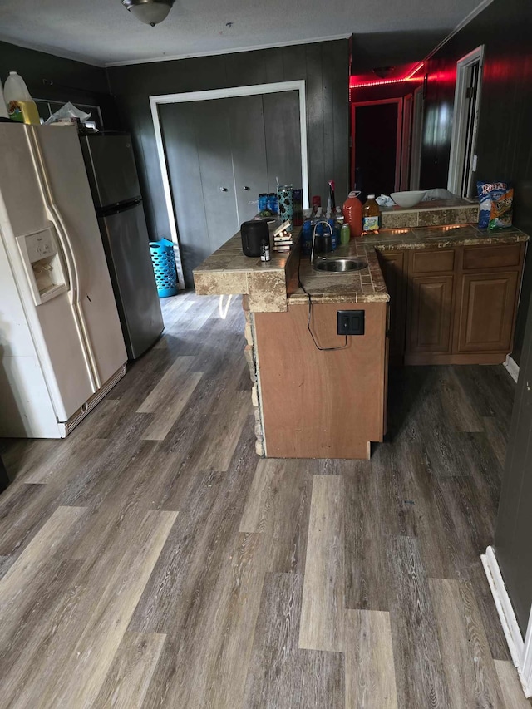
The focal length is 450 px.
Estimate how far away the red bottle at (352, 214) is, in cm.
309.4
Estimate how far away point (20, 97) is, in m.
2.463
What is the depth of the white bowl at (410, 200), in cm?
329.1
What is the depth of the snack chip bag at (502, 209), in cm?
288.7
